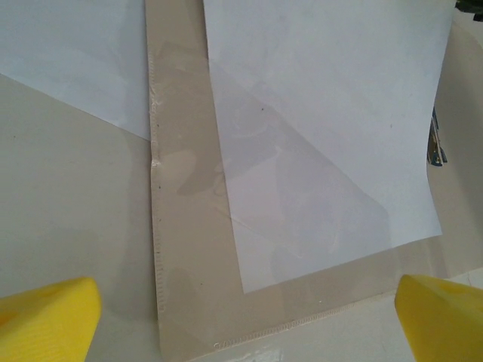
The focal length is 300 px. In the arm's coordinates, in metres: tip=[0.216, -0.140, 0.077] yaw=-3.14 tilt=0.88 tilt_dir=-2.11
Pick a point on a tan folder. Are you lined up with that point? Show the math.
Tan folder: pixel (181, 241)
Where the gripper would land if it went straight down: (178, 281)
Gap right in the image ~ 0.001 m
Gap up in the image ~ 0.020 m
Image right, in the arm's axes = (cos(yaw), sin(yaw)) = (cos(-3.14), sin(-3.14)) = (-1.000, -0.002)
Image up, in the arm's axes = (-sin(yaw), cos(yaw)) = (0.002, -1.000)
Move = gap right * image right + gap up * image up = 0.001 * (-1.000, -0.002) + 0.020 * (0.002, -1.000) = (-0.001, -0.020) m
Goal = tip + move = (0.216, -0.140) + (-0.001, -0.020) = (0.215, -0.160) m
Length of the move = sqrt((-0.001)**2 + (-0.020)**2) = 0.02002 m
Lined up (within 0.02 m)? 0.02002 >= 0.02, so no
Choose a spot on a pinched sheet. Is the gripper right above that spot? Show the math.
Pinched sheet: pixel (324, 113)
Where the gripper would land if it went straight down: (178, 281)
Gap right in the image ~ 0.109 m
Gap up in the image ~ 0.120 m
Image right, in the arm's axes = (cos(yaw), sin(yaw)) = (cos(-3.14), sin(-3.14)) = (-1.000, -0.002)
Image up, in the arm's axes = (-sin(yaw), cos(yaw)) = (0.002, -1.000)
Move = gap right * image right + gap up * image up = 0.109 * (-1.000, -0.002) + 0.120 * (0.002, -1.000) = (-0.109, -0.120) m
Goal = tip + move = (0.216, -0.140) + (-0.109, -0.120) = (0.107, -0.260) m
Length of the move = sqrt((-0.109)**2 + (-0.120)**2) = 0.162 m
Lined up (within 0.02 m)? 0.162 >= 0.02, so no
